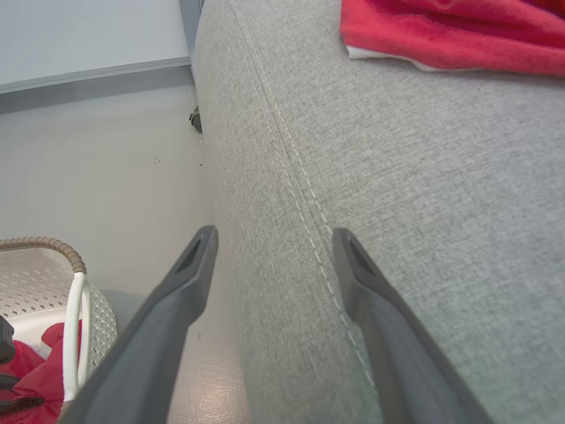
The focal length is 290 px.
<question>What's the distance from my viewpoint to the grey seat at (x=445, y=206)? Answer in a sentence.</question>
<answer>Looking through the camera, the grey seat at (x=445, y=206) is about 10.7cm away.</answer>
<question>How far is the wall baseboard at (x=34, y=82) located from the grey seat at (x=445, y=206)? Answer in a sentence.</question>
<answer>The segment joining the wall baseboard at (x=34, y=82) and the grey seat at (x=445, y=206) has a length of 82.5cm.</answer>
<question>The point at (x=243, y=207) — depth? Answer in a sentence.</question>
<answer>The estimated depth of the point at (x=243, y=207) from the camera is 16.1cm.</answer>
